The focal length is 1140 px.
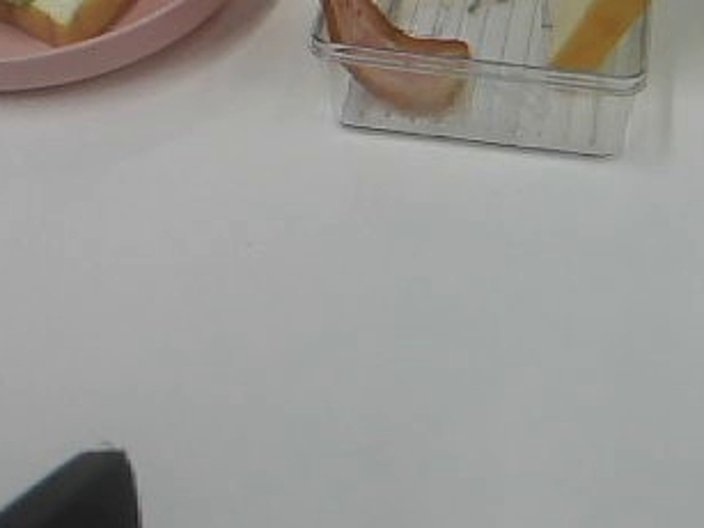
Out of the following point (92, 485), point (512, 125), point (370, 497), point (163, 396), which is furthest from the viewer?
point (512, 125)

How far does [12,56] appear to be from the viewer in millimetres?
510

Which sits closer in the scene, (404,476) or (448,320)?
(404,476)

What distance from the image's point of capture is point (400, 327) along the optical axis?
42.1 centimetres

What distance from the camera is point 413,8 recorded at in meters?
0.53

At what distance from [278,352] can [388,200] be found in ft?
0.26

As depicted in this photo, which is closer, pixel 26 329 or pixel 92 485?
pixel 92 485

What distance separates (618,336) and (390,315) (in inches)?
3.30

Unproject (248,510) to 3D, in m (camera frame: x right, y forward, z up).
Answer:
(-0.032, 0.383, -0.079)

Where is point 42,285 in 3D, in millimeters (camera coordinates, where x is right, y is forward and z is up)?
(-113, 444, -8)

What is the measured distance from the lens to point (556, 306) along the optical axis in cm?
42.1

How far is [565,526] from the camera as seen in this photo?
369 millimetres

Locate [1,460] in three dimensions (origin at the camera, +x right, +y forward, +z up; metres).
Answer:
(-0.114, 0.402, -0.064)

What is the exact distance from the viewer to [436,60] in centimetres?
44.4

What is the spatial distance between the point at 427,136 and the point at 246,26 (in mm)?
108

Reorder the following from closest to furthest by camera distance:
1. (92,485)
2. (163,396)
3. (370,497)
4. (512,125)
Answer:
1. (92,485)
2. (370,497)
3. (163,396)
4. (512,125)

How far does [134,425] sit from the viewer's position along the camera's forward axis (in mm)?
406

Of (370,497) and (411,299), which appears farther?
(411,299)

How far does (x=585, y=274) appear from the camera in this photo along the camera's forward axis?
1.409 feet

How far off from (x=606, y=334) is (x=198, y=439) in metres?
0.15

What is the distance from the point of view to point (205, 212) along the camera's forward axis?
0.46 metres

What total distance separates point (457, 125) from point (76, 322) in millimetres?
165

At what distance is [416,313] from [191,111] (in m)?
0.14
